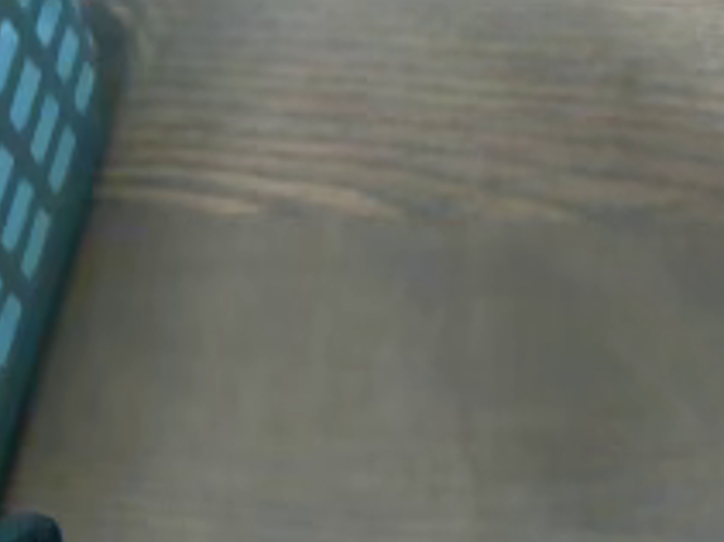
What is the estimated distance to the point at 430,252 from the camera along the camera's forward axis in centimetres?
47.5

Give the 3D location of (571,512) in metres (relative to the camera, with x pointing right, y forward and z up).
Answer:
(0.079, 0.421, -0.091)

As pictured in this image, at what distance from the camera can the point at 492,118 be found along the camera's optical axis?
49.7 centimetres

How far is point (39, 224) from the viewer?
45.1 cm

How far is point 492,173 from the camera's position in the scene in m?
0.486

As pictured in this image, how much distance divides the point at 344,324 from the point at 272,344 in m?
0.030

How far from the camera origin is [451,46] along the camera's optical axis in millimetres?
518

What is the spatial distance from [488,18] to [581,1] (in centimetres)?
4.5

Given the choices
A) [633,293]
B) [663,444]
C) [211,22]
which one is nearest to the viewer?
[663,444]

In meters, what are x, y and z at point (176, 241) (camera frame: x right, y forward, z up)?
(-0.076, 0.499, 0.013)

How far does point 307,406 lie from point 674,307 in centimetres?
15.2

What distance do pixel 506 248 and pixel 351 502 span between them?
119 mm

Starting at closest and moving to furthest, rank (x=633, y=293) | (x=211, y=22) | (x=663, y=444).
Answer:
(x=663, y=444)
(x=633, y=293)
(x=211, y=22)

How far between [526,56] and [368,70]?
73 mm

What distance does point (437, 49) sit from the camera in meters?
0.518

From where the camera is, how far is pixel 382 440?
446 millimetres

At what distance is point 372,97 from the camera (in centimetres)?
51.3

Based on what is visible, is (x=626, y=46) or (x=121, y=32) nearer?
(x=626, y=46)

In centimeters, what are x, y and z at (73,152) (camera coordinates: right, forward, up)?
(-11.2, 47.6, 4.8)

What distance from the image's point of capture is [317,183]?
498mm

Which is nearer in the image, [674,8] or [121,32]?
[674,8]

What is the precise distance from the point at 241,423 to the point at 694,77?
0.246m
